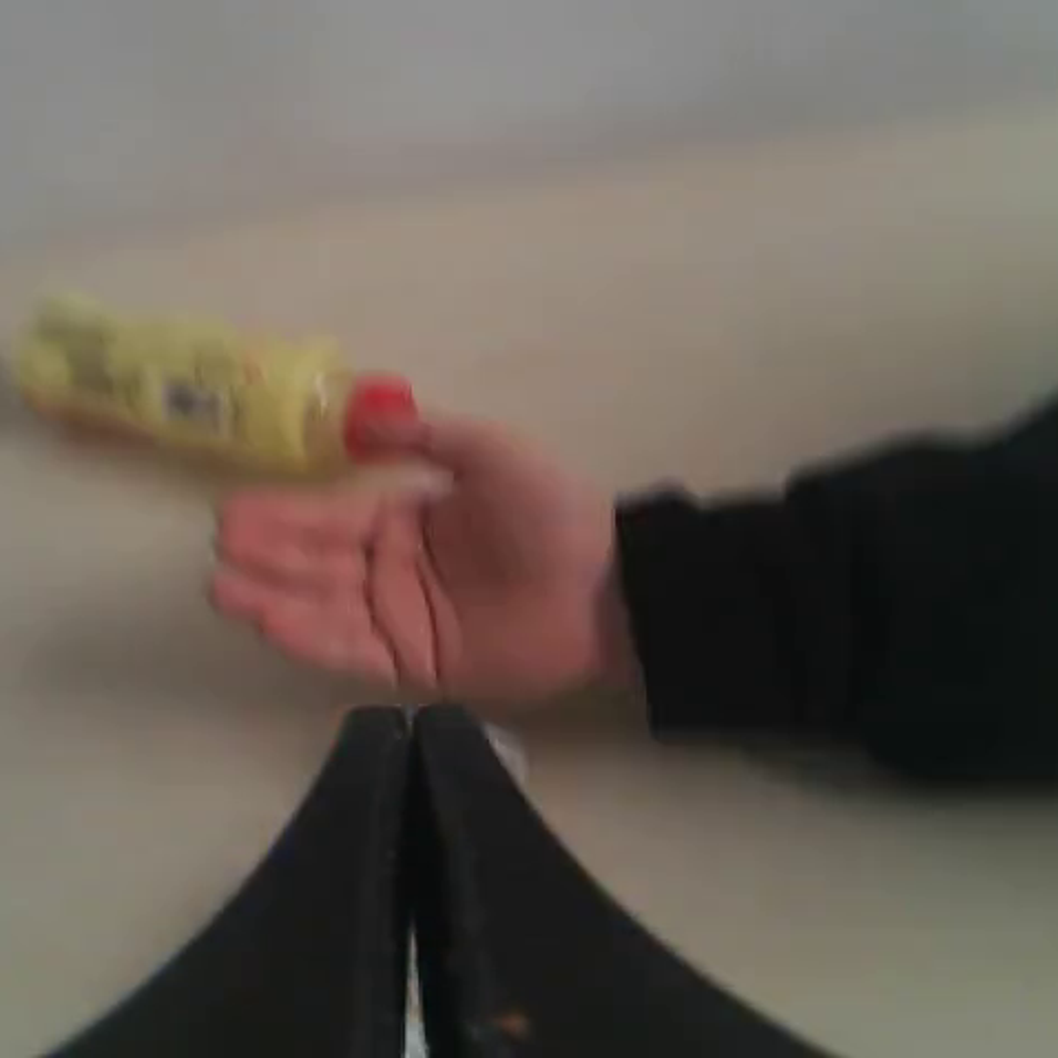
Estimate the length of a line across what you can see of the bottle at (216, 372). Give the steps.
True size ~ 5.8 cm
Opposite edges: (204, 450), (224, 326)
Size in pixels = sqrt((224 - 204)**2 + (450 - 326)**2) = 126 px
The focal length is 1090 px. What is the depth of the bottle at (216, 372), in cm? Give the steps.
Distance from the camera = focal length * true size / size in pixels = 1090 * 5.8 / 126 = 50.2 cm
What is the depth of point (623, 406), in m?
0.500
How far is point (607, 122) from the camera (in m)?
0.577
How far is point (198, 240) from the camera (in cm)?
61.9
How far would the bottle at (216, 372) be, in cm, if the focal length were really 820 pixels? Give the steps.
Distance from the camera = focal length * true size / size in pixels = 820 * 5.8 / 126 = 37.7 cm
